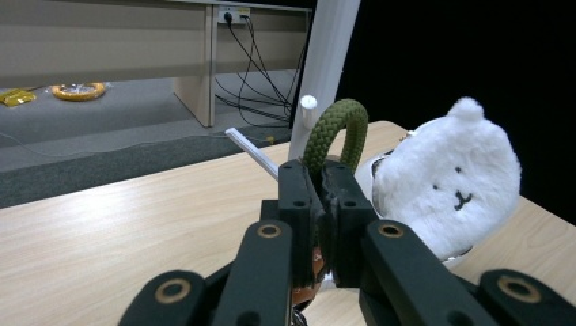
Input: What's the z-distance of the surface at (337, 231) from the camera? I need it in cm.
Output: The camera is 8.2 centimeters from the surface at (337, 231).
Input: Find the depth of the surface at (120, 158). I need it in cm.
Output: Depth: 138.9 centimeters.
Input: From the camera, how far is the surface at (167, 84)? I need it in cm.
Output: It's 215.8 centimeters away.
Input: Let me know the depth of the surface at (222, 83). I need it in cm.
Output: 219.8 centimeters, roughly.
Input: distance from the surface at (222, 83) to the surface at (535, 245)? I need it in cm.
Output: The distance is about 210.1 centimeters.
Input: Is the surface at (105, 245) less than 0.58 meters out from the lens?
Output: Yes.
